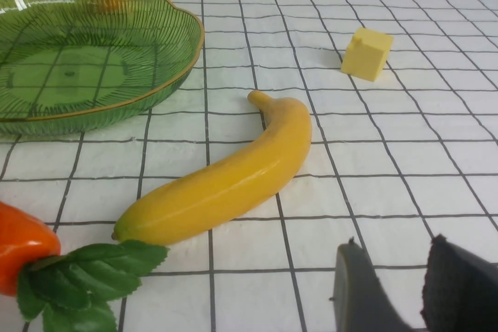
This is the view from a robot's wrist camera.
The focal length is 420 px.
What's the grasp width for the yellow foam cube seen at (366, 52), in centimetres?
3.8 cm.
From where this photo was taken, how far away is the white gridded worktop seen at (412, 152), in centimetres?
33.8 cm.
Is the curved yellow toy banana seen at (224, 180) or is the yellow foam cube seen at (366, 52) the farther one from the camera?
The yellow foam cube.
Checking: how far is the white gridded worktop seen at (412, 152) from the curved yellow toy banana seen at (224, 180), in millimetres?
173 mm.
